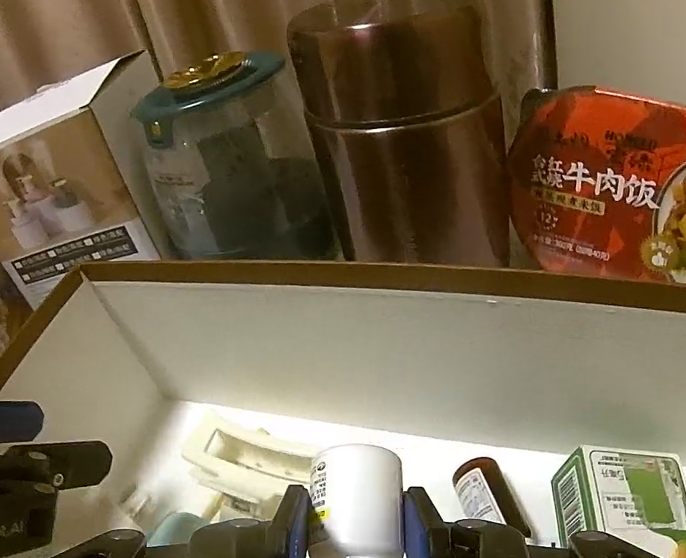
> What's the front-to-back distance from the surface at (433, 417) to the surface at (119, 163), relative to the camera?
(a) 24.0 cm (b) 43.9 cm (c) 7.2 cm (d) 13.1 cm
(c) 7.2 cm
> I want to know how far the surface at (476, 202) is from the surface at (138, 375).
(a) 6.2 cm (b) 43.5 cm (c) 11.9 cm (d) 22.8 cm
(d) 22.8 cm
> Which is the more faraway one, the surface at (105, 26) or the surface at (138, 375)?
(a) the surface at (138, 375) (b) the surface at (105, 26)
(b) the surface at (105, 26)
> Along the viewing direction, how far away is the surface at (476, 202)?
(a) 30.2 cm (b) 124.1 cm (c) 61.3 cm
(a) 30.2 cm
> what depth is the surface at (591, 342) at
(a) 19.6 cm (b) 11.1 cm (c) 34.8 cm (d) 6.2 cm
(a) 19.6 cm
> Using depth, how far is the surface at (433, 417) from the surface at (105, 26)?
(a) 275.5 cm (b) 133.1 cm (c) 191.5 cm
(b) 133.1 cm
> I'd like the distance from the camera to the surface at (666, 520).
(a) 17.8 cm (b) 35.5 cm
(a) 17.8 cm
